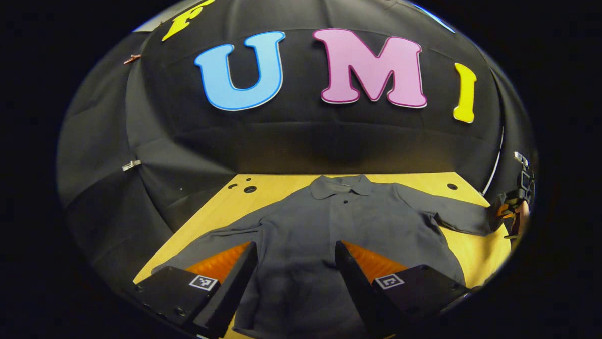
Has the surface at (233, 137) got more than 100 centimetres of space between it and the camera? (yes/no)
No

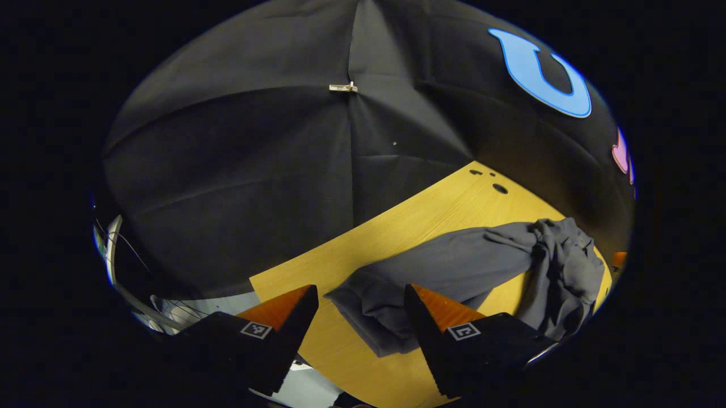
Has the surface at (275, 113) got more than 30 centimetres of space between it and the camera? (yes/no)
Yes

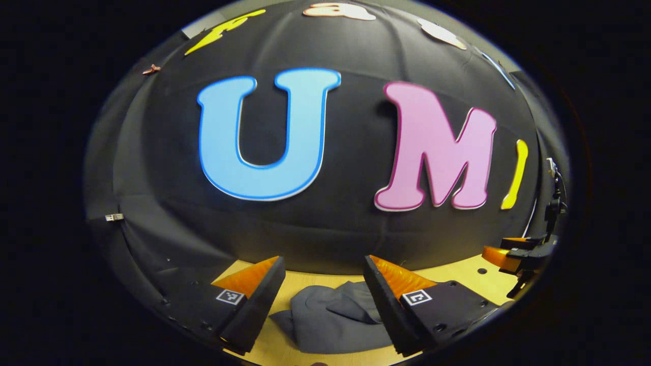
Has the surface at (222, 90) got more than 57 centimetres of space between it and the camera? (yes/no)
No

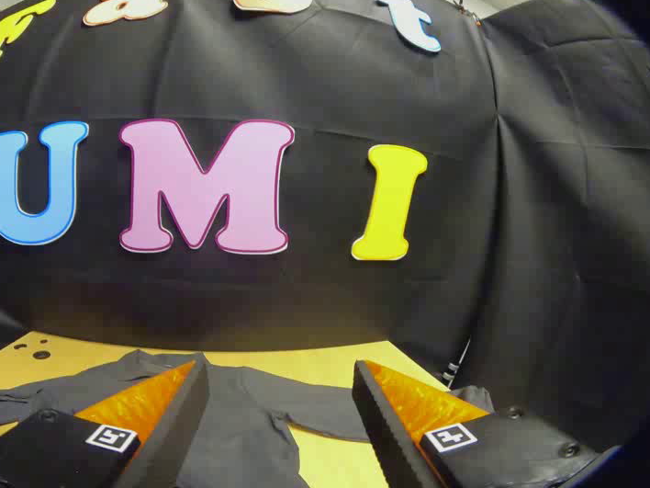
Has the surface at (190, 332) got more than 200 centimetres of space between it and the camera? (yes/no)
No

